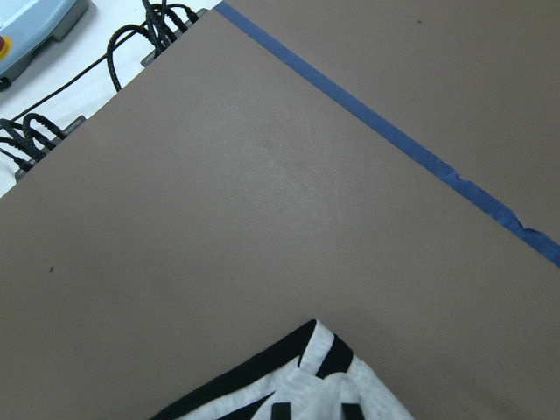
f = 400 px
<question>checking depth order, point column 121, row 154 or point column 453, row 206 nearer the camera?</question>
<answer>point column 453, row 206</answer>
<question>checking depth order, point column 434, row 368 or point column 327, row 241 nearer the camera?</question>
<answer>point column 434, row 368</answer>
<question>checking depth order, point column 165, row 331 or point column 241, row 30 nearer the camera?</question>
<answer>point column 165, row 331</answer>
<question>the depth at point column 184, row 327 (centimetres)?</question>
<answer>about 23.2 cm</answer>
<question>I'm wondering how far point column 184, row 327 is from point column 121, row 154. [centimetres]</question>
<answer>about 13.4 cm</answer>
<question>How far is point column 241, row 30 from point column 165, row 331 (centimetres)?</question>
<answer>about 22.2 cm</answer>
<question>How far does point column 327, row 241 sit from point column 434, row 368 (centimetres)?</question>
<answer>about 8.4 cm</answer>
